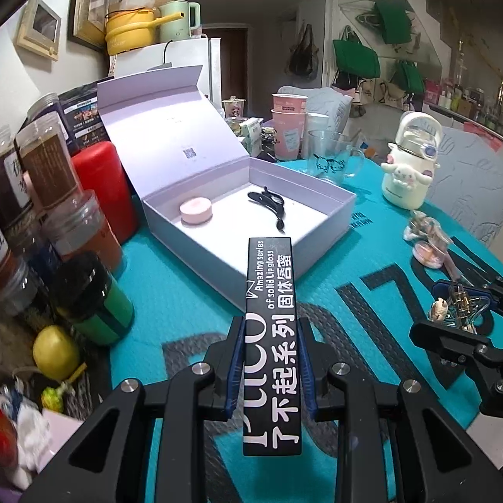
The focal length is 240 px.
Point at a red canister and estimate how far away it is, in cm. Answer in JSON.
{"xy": [103, 182], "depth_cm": 25.1}
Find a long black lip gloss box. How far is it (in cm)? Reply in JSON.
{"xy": [271, 310], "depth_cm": 11.3}
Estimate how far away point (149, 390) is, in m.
0.069
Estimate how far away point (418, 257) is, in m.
0.299
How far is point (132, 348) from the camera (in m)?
0.201
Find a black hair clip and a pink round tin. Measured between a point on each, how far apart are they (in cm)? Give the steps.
Black hair clip: at (269, 201), depth ~ 37.4 cm
Pink round tin: at (196, 209), depth ~ 34.0 cm
Gap across the image ~ 11.2 cm
Depth gap = 37.4 - 34.0 = 3.4 cm
Total distance = sqrt(gap across the image**2 + depth gap**2) = sqrt(11.2**2 + 3.4**2) = 11.7 cm
